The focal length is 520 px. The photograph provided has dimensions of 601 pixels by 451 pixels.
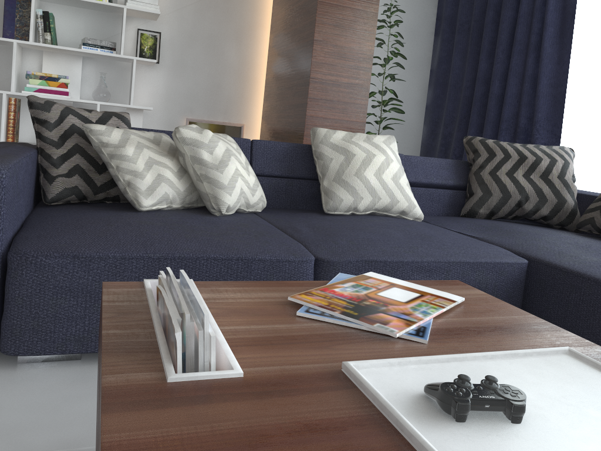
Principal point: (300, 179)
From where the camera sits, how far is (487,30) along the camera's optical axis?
13.8ft

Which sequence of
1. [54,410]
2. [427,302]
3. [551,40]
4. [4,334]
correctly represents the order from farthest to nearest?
[551,40], [4,334], [54,410], [427,302]

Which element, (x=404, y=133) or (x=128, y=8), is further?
(x=404, y=133)

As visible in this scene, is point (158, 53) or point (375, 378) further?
point (158, 53)

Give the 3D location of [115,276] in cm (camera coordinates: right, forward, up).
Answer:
(-47, 133, -25)

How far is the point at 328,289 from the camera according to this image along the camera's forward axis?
3.30 feet

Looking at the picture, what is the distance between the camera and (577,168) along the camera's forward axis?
3435mm

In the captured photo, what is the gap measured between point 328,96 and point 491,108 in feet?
4.73

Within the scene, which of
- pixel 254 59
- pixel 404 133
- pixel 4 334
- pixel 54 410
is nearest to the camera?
pixel 54 410

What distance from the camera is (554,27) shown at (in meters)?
3.64

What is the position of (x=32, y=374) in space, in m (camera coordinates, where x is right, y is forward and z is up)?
(-0.66, 1.27, -0.48)

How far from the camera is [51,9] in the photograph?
3.90 m

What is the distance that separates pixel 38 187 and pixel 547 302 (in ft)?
6.19

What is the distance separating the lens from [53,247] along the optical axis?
131 cm

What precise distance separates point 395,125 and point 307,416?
4504 mm

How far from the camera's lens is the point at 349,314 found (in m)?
0.88

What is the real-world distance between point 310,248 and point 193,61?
120 inches

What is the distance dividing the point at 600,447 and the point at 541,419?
63mm

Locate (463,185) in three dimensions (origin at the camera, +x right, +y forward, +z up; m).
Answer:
(0.88, 2.80, -0.03)

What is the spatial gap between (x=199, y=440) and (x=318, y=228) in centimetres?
144

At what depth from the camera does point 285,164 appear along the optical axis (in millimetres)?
2430

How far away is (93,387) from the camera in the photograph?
4.05 ft
